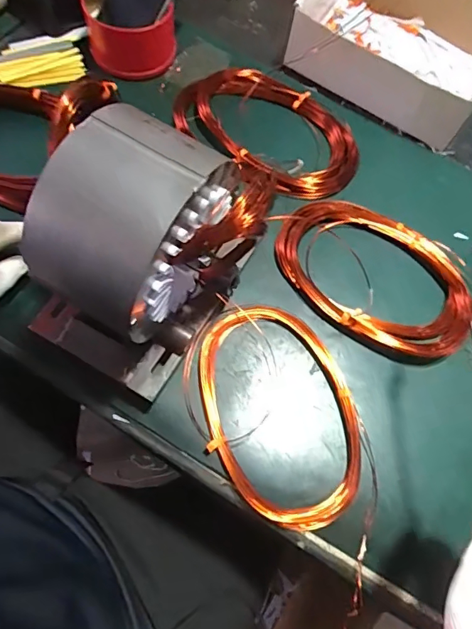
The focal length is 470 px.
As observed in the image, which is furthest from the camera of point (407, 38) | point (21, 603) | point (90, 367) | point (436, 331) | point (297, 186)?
point (407, 38)

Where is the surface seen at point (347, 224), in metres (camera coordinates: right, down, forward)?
(0.124, -0.100, 0.519)

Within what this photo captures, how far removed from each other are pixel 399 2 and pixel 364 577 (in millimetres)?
736

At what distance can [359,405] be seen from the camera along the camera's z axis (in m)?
0.468

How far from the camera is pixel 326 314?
48.3 cm

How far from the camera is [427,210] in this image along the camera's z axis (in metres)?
0.568

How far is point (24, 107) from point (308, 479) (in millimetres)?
513

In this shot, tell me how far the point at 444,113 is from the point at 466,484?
42.1 cm

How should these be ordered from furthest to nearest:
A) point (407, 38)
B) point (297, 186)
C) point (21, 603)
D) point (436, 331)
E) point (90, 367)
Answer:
point (407, 38) → point (297, 186) → point (436, 331) → point (90, 367) → point (21, 603)

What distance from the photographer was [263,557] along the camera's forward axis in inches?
21.60

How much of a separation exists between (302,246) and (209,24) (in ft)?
1.196

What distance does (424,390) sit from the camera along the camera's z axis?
0.462 m

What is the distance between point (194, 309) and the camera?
451 millimetres

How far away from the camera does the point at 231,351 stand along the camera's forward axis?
1.537ft

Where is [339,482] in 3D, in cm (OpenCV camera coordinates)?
(9.5, 15.4, 42.9)

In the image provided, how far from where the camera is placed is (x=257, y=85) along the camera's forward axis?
58.3 cm

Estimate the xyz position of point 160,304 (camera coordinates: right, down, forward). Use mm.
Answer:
(-55, -8, 340)

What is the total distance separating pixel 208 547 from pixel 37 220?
427mm

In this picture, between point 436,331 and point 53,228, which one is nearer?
point 53,228

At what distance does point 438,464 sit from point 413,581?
104 mm

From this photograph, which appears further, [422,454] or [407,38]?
[407,38]

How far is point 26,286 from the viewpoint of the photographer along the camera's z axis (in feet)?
1.577

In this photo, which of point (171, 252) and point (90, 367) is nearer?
point (171, 252)
